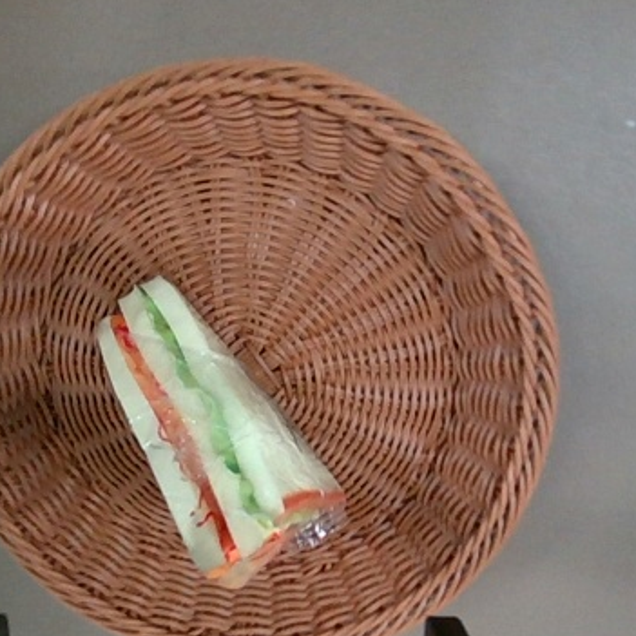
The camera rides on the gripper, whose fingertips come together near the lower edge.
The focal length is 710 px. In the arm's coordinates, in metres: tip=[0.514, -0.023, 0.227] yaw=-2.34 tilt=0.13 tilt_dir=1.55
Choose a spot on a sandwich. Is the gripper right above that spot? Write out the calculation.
Sandwich: at (216, 433)
Spot straight below the gripper: (273, 446)
Offset right in the image ≈ -0.024 m
Offset up in the image ≈ 0.005 m
Image right, in the arm's axes = (cos(yaw), sin(yaw)) = (cos(-2.34), sin(-2.34)) = (-0.696, -0.718)
Image up, in the arm's axes = (-sin(yaw), cos(yaw)) = (0.718, -0.696)
Move = offset right × image right + offset up × image up = -0.024 × (-0.696, -0.718) + 0.005 × (0.718, -0.696) = (0.020, 0.014) m
Target = tip + move = (0.514, -0.023) + (0.020, 0.014) = (0.534, -0.009) m
Length of the move = √(0.020² + 0.014²) = 0.024 m
Lined up (within 0.02 m)? 0.024 ≥ 0.02, so no
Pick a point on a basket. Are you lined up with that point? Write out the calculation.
Basket: at (453, 231)
Spot straight below the gripper: (273, 446)
Offset right in the image ≈ 0.076 m
Offset up in the image ≈ 0.085 m
Image right, in the arm's axes = (cos(yaw), sin(yaw)) = (cos(-2.34), sin(-2.34)) = (-0.696, -0.718)
Image up, in the arm's axes = (-sin(yaw), cos(yaw)) = (0.718, -0.696)
Move = offset right × image right + offset up × image up = 0.076 × (-0.696, -0.718) + 0.085 × (0.718, -0.696) = (0.008, -0.114) m
Target = tip + move = (0.514, -0.023) + (0.008, -0.114) = (0.522, -0.137) m
Length of the move = √(0.008² + (-0.114)²) = 0.114 m
Lined up (within 0.02 m)? 0.114 ≥ 0.02, so no
